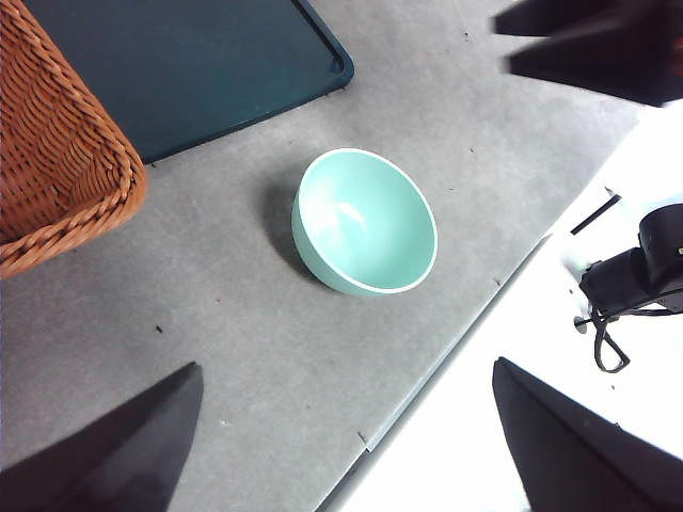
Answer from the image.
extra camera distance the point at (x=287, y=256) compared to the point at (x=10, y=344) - 10.9 centimetres
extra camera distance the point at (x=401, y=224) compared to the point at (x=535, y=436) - 31.2 centimetres
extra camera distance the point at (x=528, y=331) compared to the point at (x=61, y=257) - 17.5 centimetres
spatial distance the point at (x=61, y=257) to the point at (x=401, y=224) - 24.9 centimetres
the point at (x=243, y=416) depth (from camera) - 31.6 centimetres
